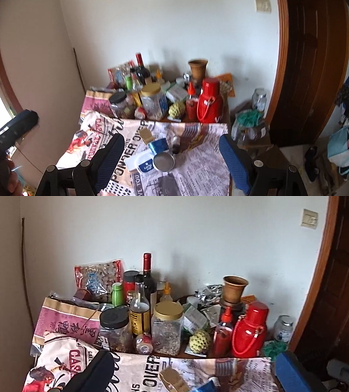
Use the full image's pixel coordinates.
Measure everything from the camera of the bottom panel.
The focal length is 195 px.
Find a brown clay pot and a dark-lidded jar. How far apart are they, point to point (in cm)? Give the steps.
Brown clay pot: pixel (236, 288), depth ≈ 61.2 cm
Dark-lidded jar: pixel (115, 329), depth ≈ 51.0 cm
Offset across the image ≈ 37.3 cm
Depth offset = 61.2 − 51.0 = 10.2 cm
Distance = √(offset across the image² + depth offset²) = √(37.3² + 10.2²) = 38.7 cm
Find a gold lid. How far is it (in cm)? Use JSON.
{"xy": [169, 310], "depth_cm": 58.2}
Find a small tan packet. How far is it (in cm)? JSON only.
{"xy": [174, 382], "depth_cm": 47.0}
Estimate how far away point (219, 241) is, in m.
0.774
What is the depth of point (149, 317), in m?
0.661
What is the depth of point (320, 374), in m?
1.473
